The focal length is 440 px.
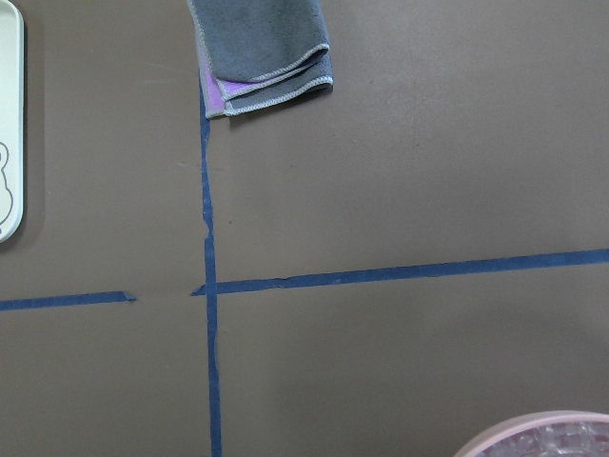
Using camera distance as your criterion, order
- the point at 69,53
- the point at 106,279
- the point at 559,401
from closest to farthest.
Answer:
1. the point at 559,401
2. the point at 106,279
3. the point at 69,53

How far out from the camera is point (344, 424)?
1.150 ft

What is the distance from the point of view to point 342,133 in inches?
15.02

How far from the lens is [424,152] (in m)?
0.364

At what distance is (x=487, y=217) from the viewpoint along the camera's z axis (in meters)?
0.347

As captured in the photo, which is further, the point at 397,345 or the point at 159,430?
the point at 159,430

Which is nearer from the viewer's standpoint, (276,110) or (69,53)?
(276,110)

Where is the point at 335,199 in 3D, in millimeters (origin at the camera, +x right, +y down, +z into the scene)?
(25, -24, 376)

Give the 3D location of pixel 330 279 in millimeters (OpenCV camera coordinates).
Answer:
(21, 44, 368)

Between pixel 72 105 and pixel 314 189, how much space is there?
10.65 inches

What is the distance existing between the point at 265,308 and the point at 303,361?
0.054 meters

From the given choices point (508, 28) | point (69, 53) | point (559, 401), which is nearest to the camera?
point (559, 401)

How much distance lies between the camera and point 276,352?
370 mm

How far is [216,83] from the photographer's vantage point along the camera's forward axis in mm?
409

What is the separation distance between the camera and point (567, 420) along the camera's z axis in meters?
0.232

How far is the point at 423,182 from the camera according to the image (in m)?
0.361

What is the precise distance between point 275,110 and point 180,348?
0.229 meters

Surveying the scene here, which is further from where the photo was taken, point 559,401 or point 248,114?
point 248,114

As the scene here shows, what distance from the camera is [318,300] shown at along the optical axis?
1.207 feet

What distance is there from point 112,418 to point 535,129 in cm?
43.6

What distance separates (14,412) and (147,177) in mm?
258

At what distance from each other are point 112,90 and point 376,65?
26.1cm

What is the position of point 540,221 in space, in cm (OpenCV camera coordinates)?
(18.1, -0.4, 33.8)
